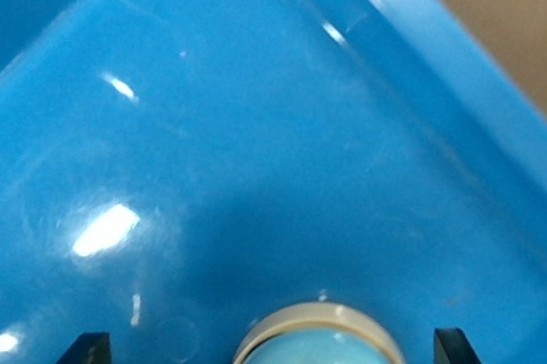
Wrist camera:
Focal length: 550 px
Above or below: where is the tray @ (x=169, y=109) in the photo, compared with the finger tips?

The tray @ (x=169, y=109) appears above the finger tips in the photo.

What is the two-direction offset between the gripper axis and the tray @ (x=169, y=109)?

Move the gripper 3.7 centimeters to the left and 6.7 centimeters up.

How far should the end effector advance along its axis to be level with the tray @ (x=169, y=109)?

Looks like 3.3 centimeters.

